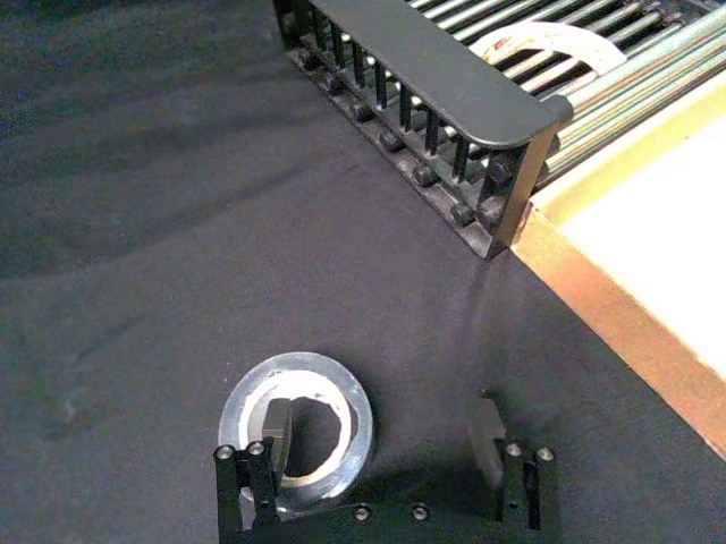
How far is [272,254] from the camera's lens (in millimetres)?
237

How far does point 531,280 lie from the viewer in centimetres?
21.6

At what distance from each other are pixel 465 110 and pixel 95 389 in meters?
0.204

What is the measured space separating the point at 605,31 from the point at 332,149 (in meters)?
0.198

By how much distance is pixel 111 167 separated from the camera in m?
0.281

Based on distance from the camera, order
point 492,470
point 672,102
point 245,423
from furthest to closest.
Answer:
1. point 672,102
2. point 245,423
3. point 492,470

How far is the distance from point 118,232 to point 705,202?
0.317 meters

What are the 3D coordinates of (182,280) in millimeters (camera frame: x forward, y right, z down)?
(235, -97, 1)

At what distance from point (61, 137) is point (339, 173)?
198 millimetres

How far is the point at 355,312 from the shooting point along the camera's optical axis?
0.216 metres

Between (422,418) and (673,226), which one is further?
(673,226)

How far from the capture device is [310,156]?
0.884 feet

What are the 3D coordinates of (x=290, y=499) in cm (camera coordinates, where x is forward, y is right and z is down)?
(16.7, -2.8, 8.3)

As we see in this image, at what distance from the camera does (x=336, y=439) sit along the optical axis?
0.620ft

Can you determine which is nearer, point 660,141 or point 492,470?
point 492,470

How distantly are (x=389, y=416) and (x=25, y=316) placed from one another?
0.198 metres

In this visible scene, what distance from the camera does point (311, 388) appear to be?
0.622 feet

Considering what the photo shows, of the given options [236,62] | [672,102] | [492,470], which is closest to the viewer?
[492,470]

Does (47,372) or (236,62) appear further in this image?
(236,62)

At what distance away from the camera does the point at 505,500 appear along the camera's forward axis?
0.464 feet

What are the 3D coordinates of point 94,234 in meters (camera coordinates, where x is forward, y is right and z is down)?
(0.256, -0.156, -0.026)

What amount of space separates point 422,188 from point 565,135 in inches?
3.18

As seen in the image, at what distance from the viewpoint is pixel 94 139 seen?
296 millimetres
